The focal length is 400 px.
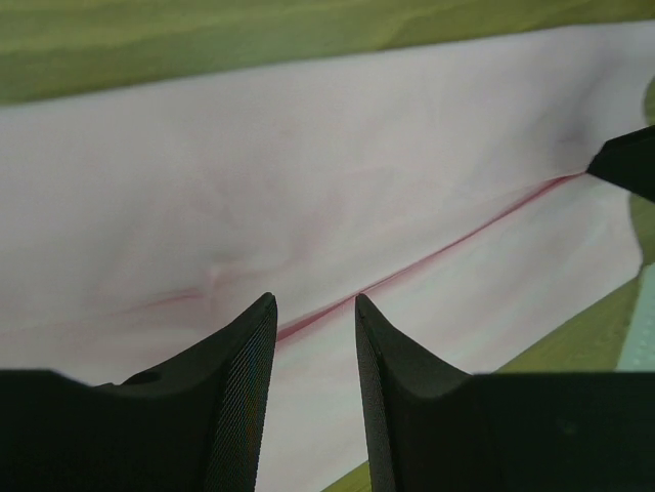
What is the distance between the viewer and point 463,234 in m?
0.257

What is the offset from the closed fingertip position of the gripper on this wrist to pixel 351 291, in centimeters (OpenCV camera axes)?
(1.8, 0.4, 7.2)

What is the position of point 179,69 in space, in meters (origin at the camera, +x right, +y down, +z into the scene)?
(-0.060, -0.072, 0.157)

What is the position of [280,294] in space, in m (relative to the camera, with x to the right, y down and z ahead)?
(-0.025, 0.022, 0.200)

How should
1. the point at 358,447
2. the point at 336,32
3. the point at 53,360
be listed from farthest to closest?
the point at 358,447 > the point at 336,32 > the point at 53,360

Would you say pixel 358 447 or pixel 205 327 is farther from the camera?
pixel 358 447

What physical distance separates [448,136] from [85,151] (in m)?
0.184

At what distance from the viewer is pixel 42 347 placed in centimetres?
15.6

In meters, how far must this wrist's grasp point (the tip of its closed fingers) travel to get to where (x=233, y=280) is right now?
0.054

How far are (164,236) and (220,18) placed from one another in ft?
0.300

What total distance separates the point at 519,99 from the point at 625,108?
0.133 m

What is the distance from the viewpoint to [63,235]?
0.151 meters

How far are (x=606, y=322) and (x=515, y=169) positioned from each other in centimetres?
22.8

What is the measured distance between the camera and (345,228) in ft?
0.688

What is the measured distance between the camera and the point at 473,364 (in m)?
0.298

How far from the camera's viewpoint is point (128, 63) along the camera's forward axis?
0.148 metres

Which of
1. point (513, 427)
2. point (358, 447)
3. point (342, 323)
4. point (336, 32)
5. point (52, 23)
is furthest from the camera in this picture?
point (358, 447)

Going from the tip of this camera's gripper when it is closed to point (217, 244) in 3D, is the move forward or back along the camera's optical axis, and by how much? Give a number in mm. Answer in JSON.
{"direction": "forward", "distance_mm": 30}

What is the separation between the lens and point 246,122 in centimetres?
17.5

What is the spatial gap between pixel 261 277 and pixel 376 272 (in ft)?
0.224

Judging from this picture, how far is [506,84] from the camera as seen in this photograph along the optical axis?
247 mm

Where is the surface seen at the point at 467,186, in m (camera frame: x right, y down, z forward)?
(0.086, -0.040, 0.250)

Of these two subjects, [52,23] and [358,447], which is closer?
[52,23]

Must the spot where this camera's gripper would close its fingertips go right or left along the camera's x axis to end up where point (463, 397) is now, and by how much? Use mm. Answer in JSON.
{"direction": "right", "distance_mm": 19}

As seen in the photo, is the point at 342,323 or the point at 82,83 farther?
the point at 342,323

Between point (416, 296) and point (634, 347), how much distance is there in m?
0.320

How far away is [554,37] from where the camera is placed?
10.17 inches
